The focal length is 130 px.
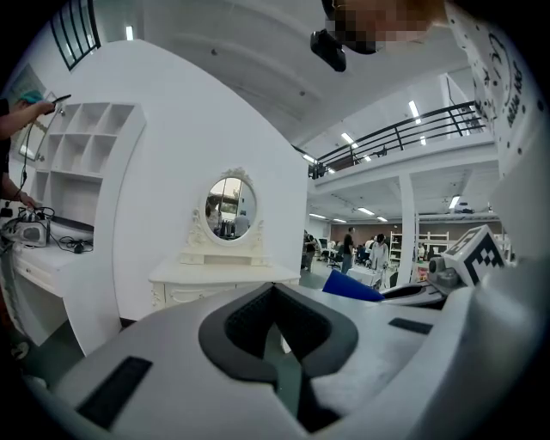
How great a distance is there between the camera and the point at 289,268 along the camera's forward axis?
4.663 ft

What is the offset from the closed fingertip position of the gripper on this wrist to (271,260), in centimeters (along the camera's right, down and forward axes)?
(-1.9, 30.2, 102.3)

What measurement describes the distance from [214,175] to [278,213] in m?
0.731

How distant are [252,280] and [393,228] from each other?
7.710 metres

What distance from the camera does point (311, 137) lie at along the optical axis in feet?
14.659

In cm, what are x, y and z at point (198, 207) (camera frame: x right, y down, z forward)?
(-60.9, -11.0, 96.8)

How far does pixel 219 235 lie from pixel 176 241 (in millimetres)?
357

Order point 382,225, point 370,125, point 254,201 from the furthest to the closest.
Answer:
point 382,225 > point 370,125 > point 254,201

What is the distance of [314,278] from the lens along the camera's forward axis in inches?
133.72

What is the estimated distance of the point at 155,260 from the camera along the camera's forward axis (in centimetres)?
80.6

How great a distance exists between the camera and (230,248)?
3.573 ft

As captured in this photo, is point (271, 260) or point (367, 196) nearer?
point (271, 260)

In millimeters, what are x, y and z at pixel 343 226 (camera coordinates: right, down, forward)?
(3335, 254, 5751)

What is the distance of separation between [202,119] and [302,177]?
1.314 m

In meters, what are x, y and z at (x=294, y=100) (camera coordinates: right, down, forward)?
(0.728, -4.151, 3.514)

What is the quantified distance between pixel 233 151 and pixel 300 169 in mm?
867

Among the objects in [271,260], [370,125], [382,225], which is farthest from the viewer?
[382,225]

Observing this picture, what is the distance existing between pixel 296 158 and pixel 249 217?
999 mm

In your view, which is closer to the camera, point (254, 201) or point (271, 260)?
point (271, 260)

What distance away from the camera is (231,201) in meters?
1.141

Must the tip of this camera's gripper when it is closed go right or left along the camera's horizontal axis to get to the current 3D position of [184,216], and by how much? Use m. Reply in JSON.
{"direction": "left", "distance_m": 0.722}

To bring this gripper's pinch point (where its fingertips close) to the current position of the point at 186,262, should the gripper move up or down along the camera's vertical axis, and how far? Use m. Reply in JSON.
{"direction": "down", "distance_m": 0.245}

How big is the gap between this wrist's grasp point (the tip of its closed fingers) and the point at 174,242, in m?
1.115

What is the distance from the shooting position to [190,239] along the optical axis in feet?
3.049

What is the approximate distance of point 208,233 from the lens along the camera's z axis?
0.999 meters

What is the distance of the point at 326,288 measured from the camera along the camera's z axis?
0.553 ft

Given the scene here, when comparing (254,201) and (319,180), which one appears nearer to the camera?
(254,201)
